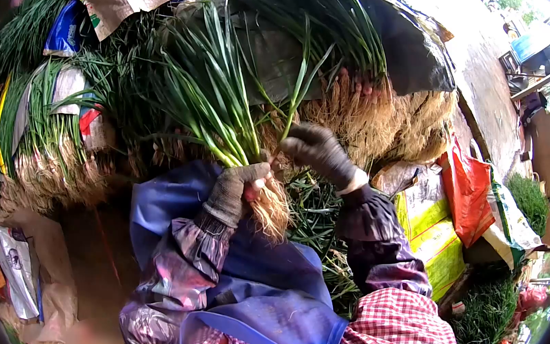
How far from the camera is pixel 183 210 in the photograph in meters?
0.32

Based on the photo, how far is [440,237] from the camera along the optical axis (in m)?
0.86

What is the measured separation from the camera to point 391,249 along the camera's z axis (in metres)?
0.28

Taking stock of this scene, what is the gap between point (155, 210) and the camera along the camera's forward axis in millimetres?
302

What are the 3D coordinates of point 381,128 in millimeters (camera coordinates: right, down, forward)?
(262, -104, 460)

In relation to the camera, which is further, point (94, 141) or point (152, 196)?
point (94, 141)

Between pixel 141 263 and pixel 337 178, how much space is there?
379 millimetres

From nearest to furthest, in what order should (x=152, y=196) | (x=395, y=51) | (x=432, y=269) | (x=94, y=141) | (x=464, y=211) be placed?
(x=152, y=196) → (x=395, y=51) → (x=94, y=141) → (x=432, y=269) → (x=464, y=211)

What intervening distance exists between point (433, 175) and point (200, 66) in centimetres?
121.6

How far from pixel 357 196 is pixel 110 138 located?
69.4 centimetres

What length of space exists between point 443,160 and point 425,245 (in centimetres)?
51.1

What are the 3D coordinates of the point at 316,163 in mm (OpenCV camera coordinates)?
(63, -13, 313)

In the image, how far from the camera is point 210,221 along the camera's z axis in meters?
0.29

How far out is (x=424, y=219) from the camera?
35.58 inches

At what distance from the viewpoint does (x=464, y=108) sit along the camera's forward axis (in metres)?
1.18

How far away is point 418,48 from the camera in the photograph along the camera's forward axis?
33.1 cm

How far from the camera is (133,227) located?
0.29 metres

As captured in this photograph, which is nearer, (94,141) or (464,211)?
(94,141)

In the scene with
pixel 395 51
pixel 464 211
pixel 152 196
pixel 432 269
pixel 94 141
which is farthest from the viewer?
pixel 464 211

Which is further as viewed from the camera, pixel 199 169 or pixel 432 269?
pixel 432 269

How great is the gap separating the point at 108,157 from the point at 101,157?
2.8 centimetres

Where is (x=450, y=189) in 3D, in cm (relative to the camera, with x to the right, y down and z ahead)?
(104.8, 11.7, 92.8)

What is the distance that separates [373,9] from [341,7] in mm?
89
